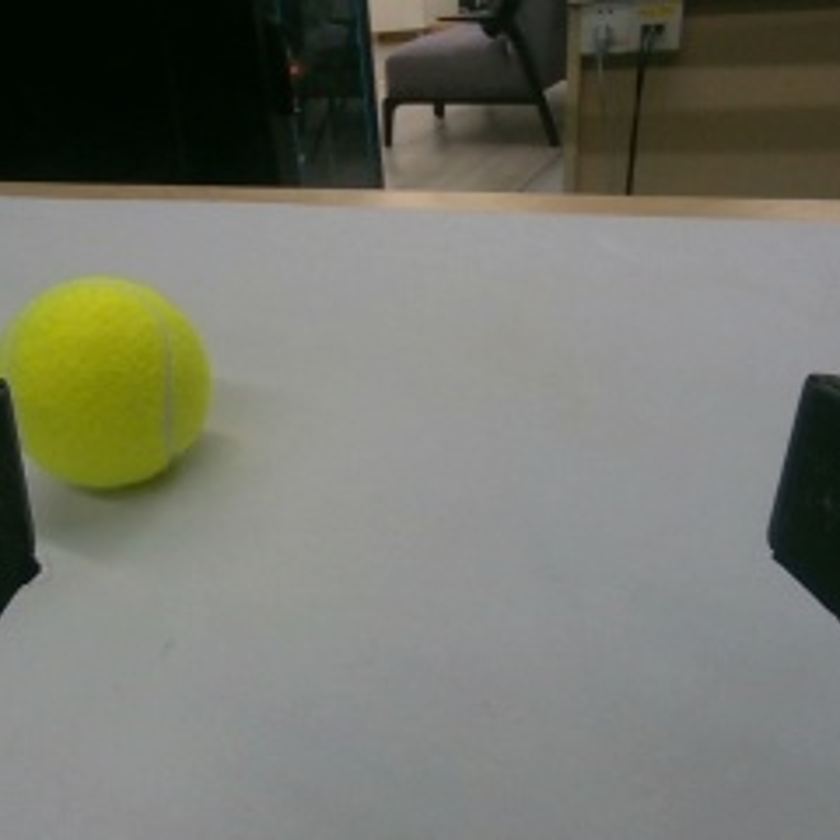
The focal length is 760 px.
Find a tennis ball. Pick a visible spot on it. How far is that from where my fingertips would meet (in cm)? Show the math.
Where the fingertips would meet: at (405, 463), depth ≈ 11.2 cm
Tennis ball: at (103, 355), depth ≈ 21.4 cm
Forward = object depth - fingertip depth = 21.4 - 11.2 = 10.2 cm
Right of the fingertips ≈ -7.7 cm
Down from the fingertips ≈ -2.5 cm
Distance = √(forward² + right² + down²) = √(10.2² + (-7.7)² + (-2.5)²) = 13.0 cm
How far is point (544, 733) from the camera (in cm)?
15.6
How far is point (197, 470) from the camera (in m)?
0.253
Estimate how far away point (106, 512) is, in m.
0.240
